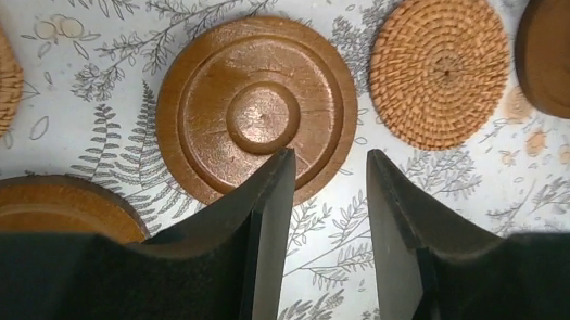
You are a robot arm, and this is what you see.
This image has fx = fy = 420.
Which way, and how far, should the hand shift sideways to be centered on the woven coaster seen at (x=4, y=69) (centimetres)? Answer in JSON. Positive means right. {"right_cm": -14.4}
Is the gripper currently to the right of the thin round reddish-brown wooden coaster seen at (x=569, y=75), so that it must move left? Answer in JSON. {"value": false}
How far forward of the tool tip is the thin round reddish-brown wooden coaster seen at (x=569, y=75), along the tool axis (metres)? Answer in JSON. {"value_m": 0.133}
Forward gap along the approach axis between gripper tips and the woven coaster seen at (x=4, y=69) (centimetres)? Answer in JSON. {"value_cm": 4.9}
